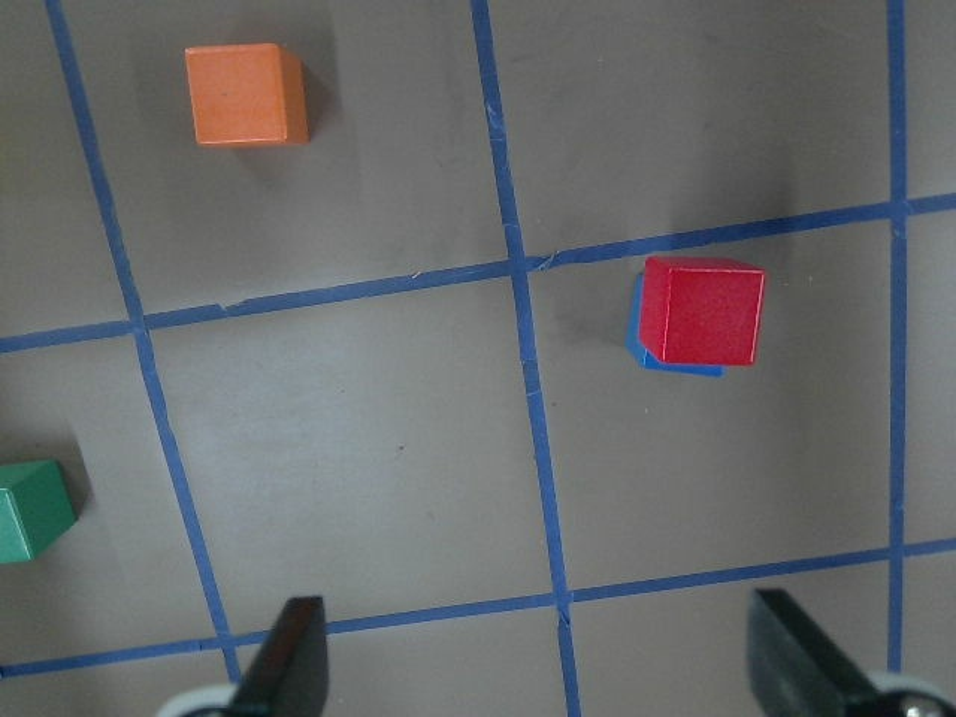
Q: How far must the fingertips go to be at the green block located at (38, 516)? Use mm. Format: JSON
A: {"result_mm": 409}
